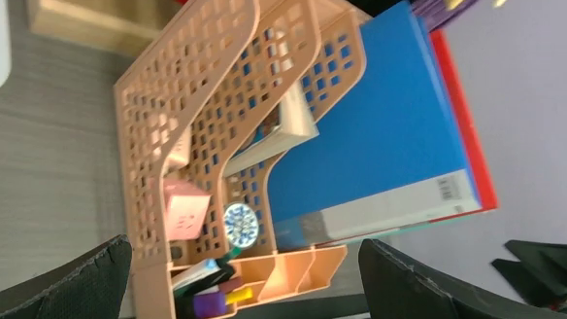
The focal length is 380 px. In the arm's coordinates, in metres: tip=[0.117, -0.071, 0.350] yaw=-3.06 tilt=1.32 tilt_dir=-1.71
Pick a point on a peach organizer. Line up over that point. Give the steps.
Peach organizer: at (188, 80)
Spot straight below the gripper: (35, 304)
Gap right in the image ~ 0.062 m
Gap up in the image ~ 0.209 m
Image right, in the arm's axes = (cos(yaw), sin(yaw)) = (cos(-3.06), sin(-3.06)) = (-0.997, -0.082)
Image up, in the arm's axes = (-sin(yaw), cos(yaw)) = (0.082, -0.997)
Move = gap right * image right + gap up * image up = 0.062 * (-0.997, -0.082) + 0.209 * (0.082, -0.997) = (-0.045, -0.213) m
Target = tip + move = (0.117, -0.071) + (-0.045, -0.213) = (0.072, -0.284) m
Length of the move = sqrt((-0.045)**2 + (-0.213)**2) = 0.218 m
Lined up before the move (within 0.02 m)? 0.218 >= 0.02, so no
